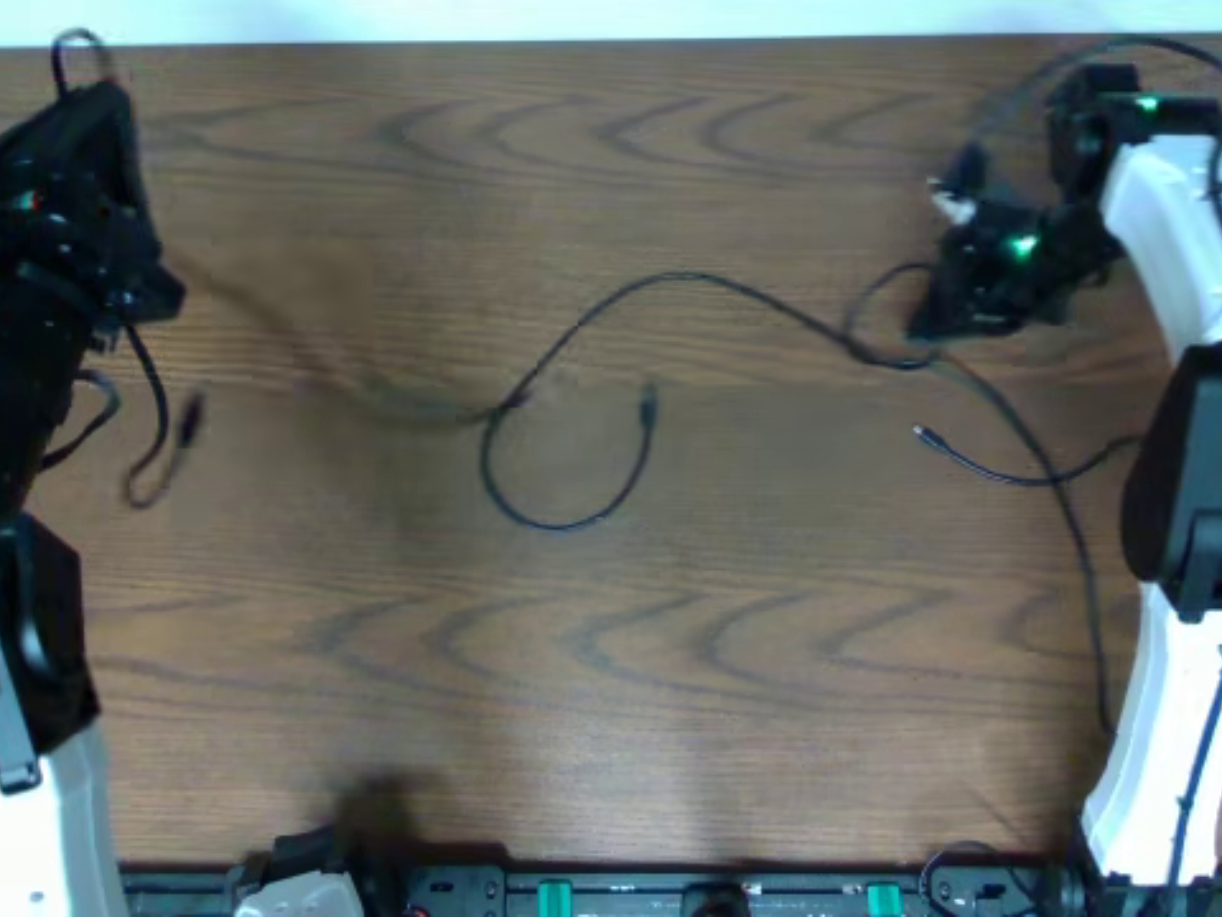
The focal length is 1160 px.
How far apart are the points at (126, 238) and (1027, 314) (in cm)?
60.8
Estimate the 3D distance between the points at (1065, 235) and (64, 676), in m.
0.647
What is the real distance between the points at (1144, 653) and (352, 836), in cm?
47.4
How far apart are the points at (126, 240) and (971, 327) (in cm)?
57.6
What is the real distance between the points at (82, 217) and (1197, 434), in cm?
47.8
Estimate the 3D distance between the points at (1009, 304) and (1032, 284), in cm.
2.6
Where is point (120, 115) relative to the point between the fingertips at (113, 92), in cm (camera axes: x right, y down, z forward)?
0.6, 1.2, -0.7
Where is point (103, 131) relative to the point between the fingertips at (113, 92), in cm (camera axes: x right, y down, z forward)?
-0.3, 1.7, -0.2
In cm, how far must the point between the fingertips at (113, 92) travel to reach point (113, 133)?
2.0
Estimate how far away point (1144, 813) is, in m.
0.643
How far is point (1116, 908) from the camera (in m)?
0.669
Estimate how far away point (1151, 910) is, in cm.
66.8
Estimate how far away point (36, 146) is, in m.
0.437
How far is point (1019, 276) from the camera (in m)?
0.797
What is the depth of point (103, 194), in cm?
42.9
